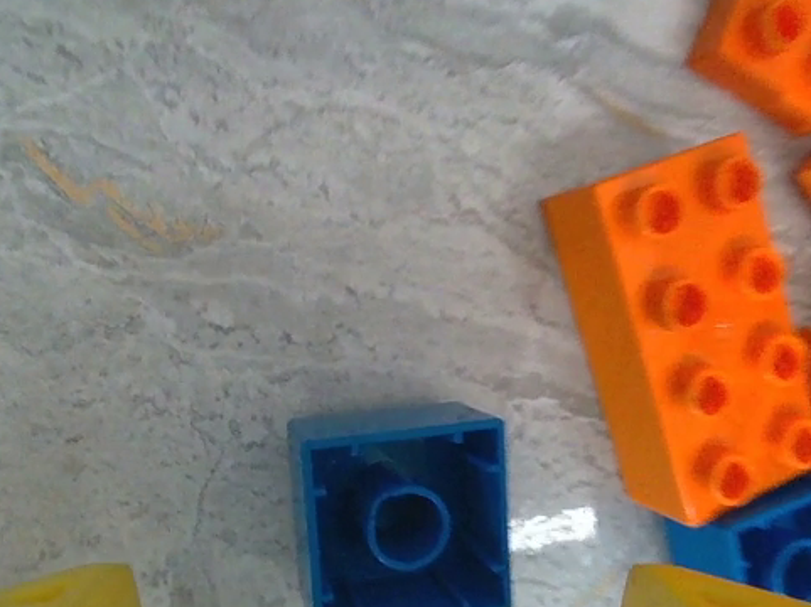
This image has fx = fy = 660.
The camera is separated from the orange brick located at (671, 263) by four inches.
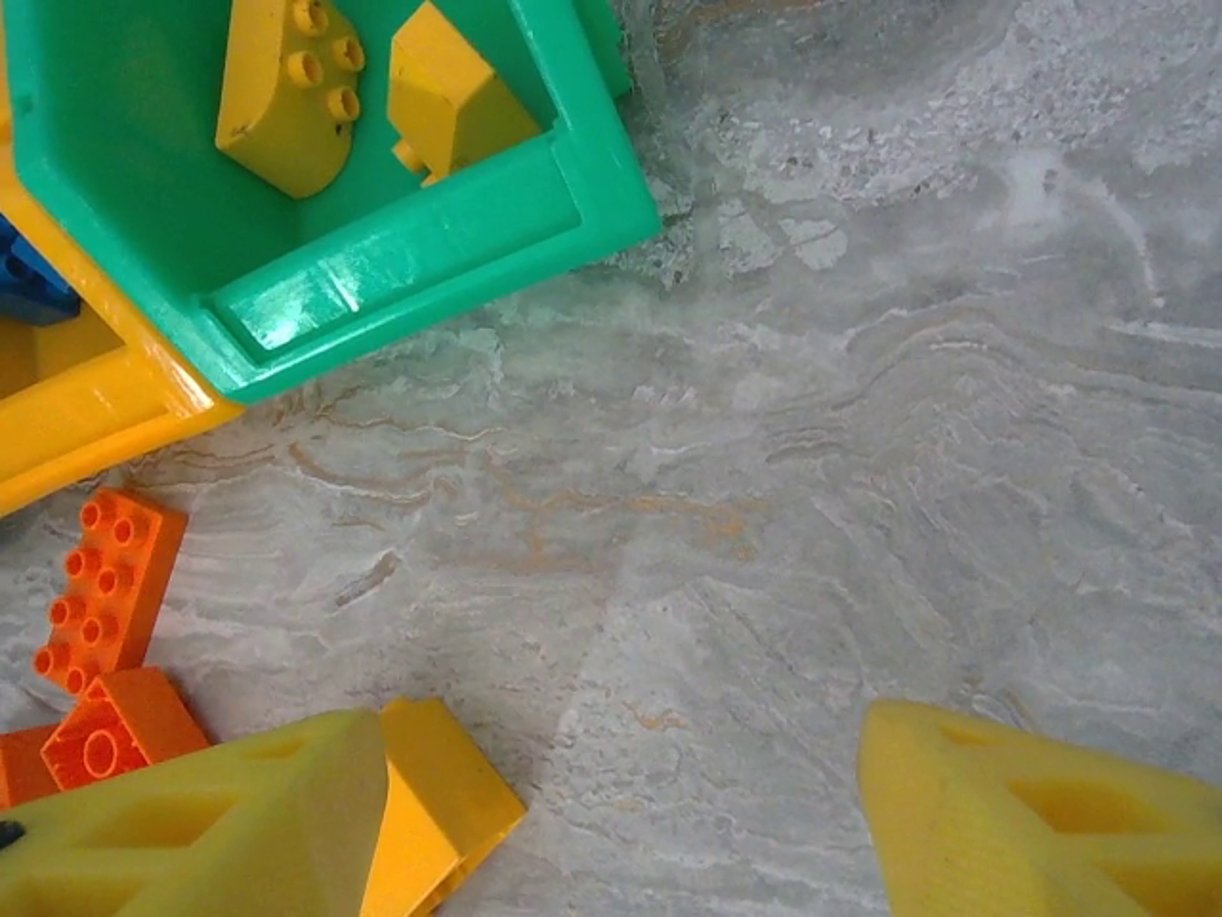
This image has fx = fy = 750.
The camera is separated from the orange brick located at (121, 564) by nine inches.
